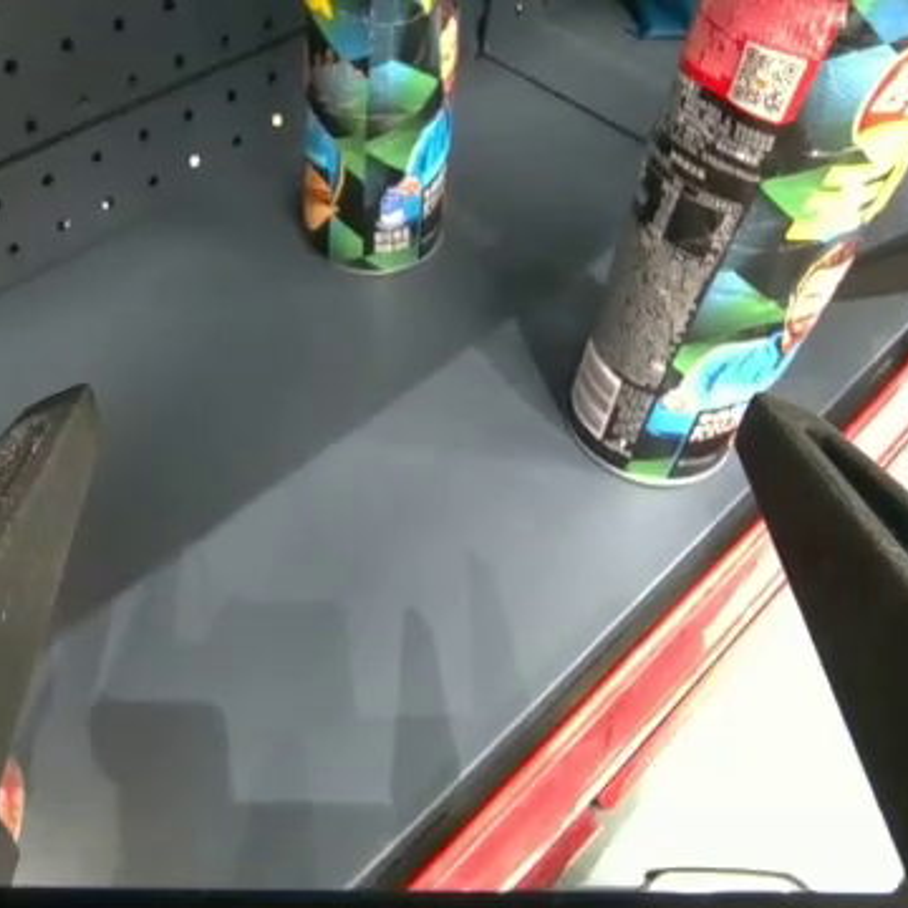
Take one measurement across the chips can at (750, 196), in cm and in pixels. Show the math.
True size ≈ 6.6 cm
Endpoints: (653, 136), (850, 258)
Size in pixels = sqrt((850 - 653)^2 + (258 - 136)^2) = 232 px
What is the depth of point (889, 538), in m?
0.098
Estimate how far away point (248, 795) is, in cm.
25.0
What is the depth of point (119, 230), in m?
0.395
